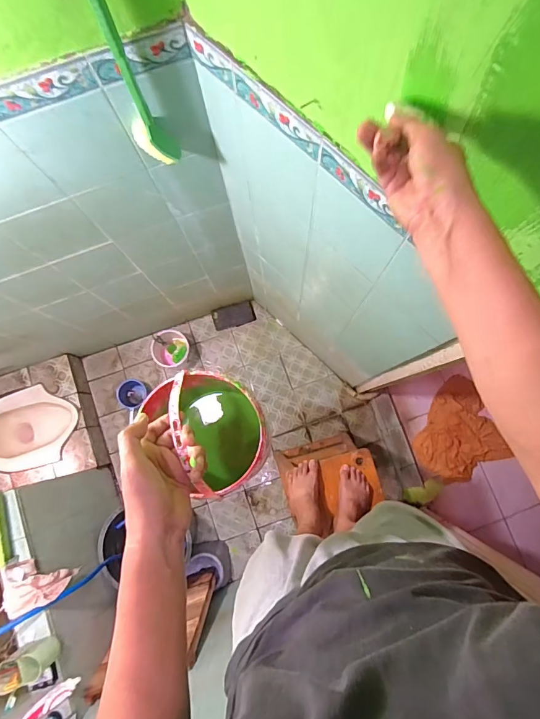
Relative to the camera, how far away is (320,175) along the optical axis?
78.0 centimetres

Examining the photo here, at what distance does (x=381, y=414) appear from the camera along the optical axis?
7.181 ft

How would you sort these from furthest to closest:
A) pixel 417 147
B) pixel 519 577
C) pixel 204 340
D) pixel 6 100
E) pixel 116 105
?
pixel 204 340
pixel 519 577
pixel 116 105
pixel 6 100
pixel 417 147

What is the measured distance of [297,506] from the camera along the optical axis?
1.30 meters

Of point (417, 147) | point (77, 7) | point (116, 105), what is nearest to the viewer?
point (417, 147)

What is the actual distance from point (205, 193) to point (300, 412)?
52.97 inches

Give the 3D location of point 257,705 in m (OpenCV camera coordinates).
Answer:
(-0.008, 0.231, 0.276)

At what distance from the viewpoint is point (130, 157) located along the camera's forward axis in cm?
102.4

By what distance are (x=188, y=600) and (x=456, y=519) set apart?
1.38m

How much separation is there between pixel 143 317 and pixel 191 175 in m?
1.13

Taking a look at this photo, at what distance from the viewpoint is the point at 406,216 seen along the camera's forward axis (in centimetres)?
39.7

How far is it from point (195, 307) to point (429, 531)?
1.73 m

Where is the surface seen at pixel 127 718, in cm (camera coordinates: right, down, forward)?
(-12.2, 30.9, 35.7)

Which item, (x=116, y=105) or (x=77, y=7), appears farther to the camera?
(x=116, y=105)

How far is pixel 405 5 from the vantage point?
16.96 inches

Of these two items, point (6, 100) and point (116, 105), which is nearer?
point (6, 100)

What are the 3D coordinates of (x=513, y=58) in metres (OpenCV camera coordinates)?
(0.223, -0.275, 0.386)

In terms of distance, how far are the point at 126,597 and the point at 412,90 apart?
0.62 metres

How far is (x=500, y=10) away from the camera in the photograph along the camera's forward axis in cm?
36.3

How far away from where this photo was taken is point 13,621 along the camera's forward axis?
1414mm

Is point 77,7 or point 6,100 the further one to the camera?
point 6,100

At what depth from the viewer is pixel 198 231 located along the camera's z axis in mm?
1455

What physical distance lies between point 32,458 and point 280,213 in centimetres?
187.9
